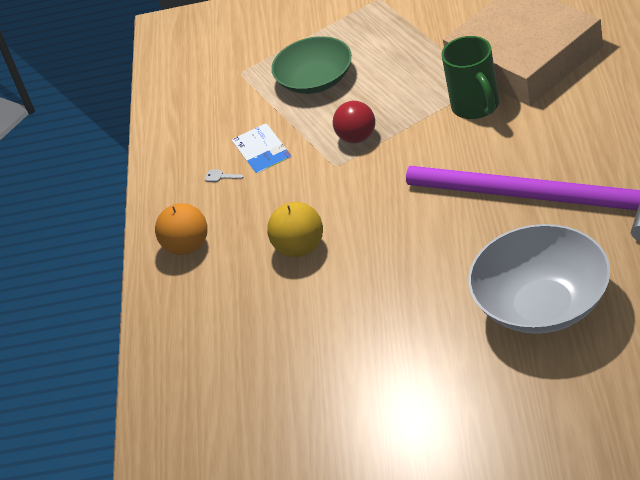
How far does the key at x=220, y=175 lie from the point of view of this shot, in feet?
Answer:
6.7 feet or so.
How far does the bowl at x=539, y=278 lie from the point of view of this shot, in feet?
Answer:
5.9 feet or so.
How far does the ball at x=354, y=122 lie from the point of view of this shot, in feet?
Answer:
6.6 feet or so.
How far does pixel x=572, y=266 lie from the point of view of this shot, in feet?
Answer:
5.9 feet or so.
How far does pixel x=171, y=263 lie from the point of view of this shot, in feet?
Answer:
6.4 feet or so.
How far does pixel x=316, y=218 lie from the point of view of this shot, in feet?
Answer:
6.2 feet or so.
